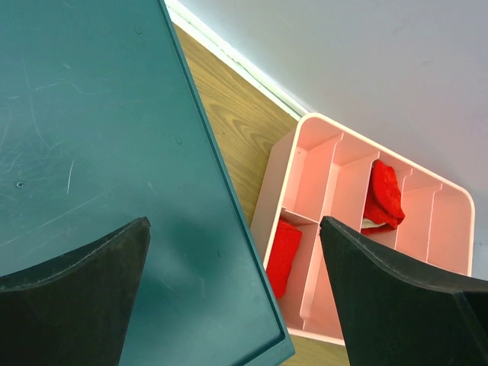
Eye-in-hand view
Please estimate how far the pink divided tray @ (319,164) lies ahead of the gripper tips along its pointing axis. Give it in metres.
0.186 m
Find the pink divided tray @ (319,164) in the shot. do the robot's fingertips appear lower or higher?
lower
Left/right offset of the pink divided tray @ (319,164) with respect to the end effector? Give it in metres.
right: 0.101 m
